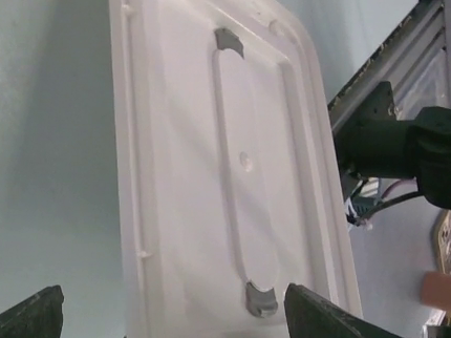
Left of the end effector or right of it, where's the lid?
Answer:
right
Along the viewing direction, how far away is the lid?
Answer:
247 millimetres
